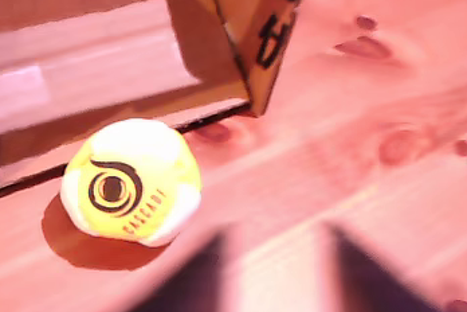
**I need the width of the yellow blob at x=132, y=184. [inches] Round it. Use a full sentence.**
The span of the yellow blob at x=132, y=184 from edge to edge is 2 inches.

**Estimate how far from the lens the yellow blob at x=132, y=184 is. [inches] Round it. Use a full sentence.**
In camera coordinates, the yellow blob at x=132, y=184 has a depth of 10 inches.

